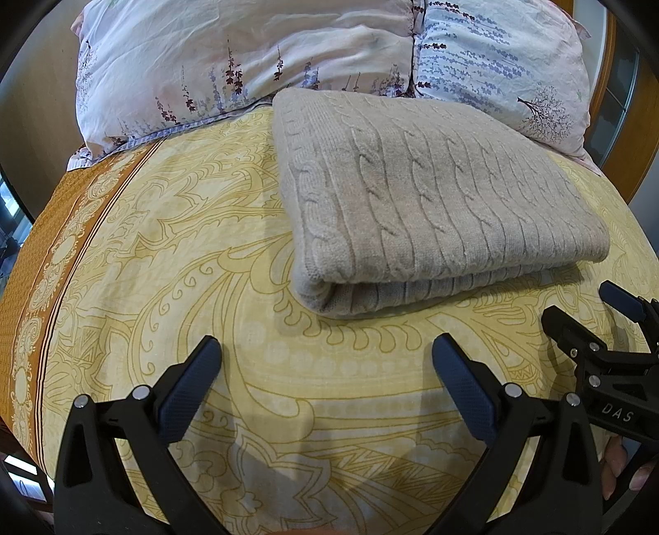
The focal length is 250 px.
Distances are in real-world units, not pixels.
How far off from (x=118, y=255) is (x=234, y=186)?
10.5cm

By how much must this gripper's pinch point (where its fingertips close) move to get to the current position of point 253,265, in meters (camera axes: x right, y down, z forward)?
(-0.042, -0.037, 0.007)

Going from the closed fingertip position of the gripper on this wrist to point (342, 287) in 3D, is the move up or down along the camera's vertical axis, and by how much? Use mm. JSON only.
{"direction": "up", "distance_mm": 28}

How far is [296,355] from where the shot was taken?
4.27 inches

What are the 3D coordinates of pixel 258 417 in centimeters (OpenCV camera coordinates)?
(-3.0, 6.4, 9.3)

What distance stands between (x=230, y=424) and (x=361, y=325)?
7.8 cm

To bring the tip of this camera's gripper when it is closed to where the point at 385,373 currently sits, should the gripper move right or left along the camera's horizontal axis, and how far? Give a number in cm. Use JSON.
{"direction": "right", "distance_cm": 2.5}

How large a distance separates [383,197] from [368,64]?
0.822 feet

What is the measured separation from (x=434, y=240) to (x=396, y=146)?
4.9 centimetres

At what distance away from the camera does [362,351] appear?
0.363 ft

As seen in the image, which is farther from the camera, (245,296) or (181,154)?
(181,154)

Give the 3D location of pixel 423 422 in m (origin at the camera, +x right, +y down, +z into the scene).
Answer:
(0.042, 0.067, 0.091)

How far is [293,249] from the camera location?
0.144 meters

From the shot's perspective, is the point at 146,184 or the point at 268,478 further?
the point at 146,184

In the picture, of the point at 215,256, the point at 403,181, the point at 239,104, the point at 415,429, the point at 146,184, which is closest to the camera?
the point at 415,429

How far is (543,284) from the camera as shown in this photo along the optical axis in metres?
0.130

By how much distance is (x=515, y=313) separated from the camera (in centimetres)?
11.9

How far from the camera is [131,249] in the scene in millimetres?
144

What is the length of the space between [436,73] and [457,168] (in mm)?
245

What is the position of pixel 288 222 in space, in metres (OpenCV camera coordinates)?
(-0.025, -0.029, 0.157)

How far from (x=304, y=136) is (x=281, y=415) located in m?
0.132

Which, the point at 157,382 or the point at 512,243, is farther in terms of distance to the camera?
the point at 512,243

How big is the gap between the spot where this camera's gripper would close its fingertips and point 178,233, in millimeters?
121

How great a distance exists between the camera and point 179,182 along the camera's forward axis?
18.9cm

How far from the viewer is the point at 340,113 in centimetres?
12.3

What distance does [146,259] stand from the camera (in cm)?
14.0

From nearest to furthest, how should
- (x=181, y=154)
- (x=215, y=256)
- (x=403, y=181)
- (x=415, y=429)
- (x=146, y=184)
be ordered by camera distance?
(x=415, y=429)
(x=403, y=181)
(x=215, y=256)
(x=146, y=184)
(x=181, y=154)
